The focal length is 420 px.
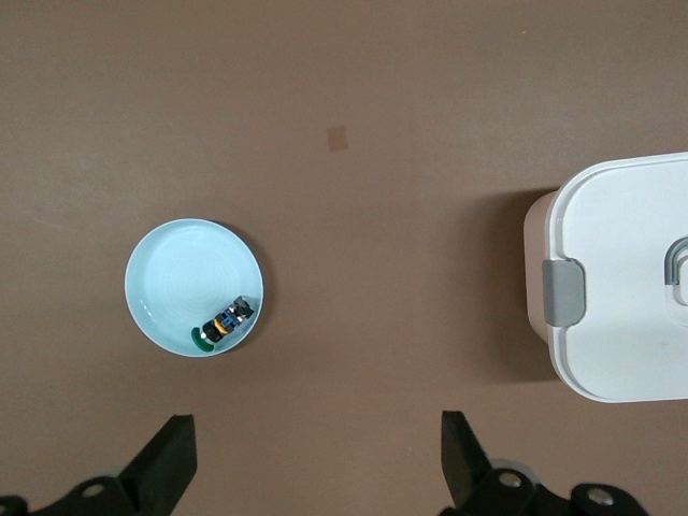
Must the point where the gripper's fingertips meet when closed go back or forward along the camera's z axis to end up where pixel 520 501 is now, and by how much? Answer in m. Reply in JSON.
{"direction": "back", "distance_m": 0.069}

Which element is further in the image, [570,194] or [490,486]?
[570,194]

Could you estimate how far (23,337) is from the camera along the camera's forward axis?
1.915 feet

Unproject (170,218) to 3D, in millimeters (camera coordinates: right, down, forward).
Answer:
(-237, -59, 557)

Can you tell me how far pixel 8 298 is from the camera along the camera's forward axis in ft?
1.895

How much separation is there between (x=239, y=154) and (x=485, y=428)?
498 millimetres

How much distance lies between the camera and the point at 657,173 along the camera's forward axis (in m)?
0.379

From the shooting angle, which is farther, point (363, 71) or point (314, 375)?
point (314, 375)

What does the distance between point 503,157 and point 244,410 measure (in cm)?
48.8

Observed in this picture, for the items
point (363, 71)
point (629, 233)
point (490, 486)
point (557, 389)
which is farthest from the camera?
point (557, 389)

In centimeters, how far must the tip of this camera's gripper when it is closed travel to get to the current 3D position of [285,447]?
47.4

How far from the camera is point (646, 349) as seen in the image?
15.74 inches

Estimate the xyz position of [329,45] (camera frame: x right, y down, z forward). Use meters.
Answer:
(-0.023, -0.274, 0.523)

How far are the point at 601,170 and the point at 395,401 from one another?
37.6cm

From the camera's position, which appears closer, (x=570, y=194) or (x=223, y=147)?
(x=570, y=194)

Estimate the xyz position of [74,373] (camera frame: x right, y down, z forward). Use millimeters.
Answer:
(-388, 158, 587)

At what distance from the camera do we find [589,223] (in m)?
0.388

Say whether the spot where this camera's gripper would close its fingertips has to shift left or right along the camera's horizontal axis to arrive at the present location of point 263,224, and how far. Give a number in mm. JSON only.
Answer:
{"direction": "left", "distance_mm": 100}

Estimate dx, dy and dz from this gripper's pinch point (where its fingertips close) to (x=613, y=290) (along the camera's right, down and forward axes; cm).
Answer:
(26.4, -3.5, 23.0)

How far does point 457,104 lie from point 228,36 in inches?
11.97

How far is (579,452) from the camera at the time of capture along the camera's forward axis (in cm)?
57.1

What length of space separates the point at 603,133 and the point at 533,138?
88mm

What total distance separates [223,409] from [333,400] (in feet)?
0.515

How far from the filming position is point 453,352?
0.562 meters

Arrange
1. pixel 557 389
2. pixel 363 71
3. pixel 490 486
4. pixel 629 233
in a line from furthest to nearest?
pixel 557 389, pixel 363 71, pixel 629 233, pixel 490 486

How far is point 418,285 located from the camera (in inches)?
21.80

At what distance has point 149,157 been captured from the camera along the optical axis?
548 mm
